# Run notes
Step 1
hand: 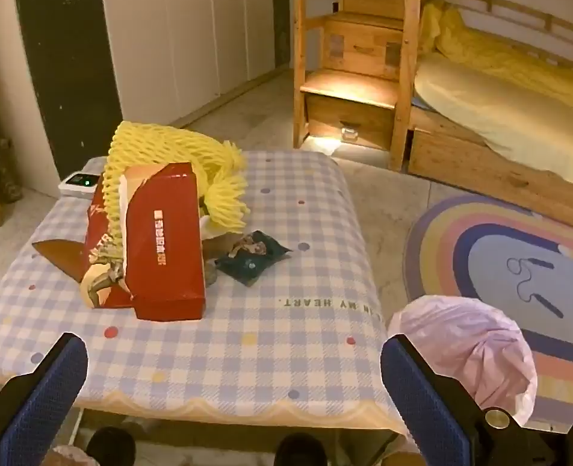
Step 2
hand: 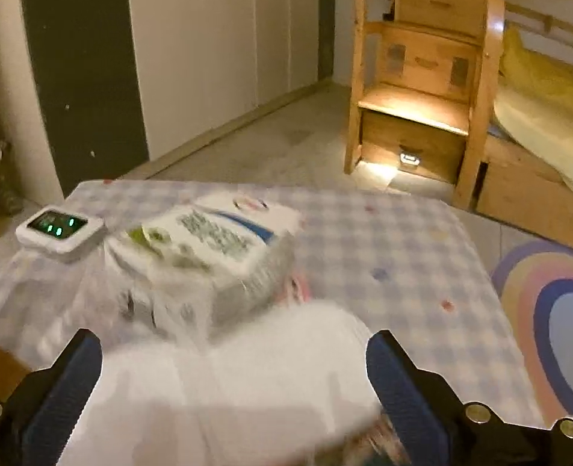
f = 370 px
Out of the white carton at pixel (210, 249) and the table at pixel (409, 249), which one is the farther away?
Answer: table
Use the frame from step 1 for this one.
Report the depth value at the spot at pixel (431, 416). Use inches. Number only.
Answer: 3.1
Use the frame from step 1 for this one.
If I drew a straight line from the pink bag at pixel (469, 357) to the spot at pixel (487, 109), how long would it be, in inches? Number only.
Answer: 38.7
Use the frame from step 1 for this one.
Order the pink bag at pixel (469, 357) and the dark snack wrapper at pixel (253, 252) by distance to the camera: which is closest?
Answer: dark snack wrapper
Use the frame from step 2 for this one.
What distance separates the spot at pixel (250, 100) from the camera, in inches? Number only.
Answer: 68.8
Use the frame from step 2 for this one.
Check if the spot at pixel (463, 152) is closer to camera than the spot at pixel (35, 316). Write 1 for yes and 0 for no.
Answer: 0
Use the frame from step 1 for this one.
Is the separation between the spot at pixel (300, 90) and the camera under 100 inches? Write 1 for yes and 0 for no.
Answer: 1
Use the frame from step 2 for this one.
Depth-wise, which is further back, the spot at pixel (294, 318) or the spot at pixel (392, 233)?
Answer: spot at pixel (392, 233)
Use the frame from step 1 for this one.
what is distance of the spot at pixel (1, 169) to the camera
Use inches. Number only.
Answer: 46.7
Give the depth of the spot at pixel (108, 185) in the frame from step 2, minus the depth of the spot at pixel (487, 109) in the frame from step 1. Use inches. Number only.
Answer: -30.5
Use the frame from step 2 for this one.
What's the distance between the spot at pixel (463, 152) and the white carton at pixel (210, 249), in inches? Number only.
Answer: 51.2
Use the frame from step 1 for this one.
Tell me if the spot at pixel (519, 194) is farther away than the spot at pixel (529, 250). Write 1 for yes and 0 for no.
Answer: 1
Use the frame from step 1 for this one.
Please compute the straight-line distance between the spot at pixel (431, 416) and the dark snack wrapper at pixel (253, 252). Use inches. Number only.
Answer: 13.4
